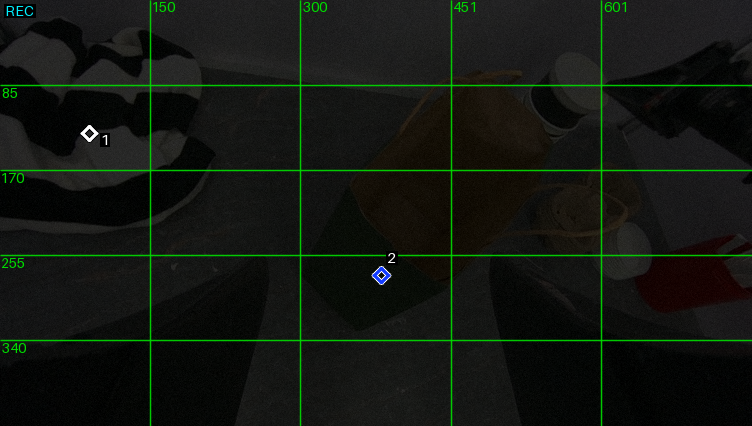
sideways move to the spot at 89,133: left by 31.0 cm
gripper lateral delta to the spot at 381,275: right by 0.2 cm
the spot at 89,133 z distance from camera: 40.6 cm
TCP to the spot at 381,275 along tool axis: 9.2 cm
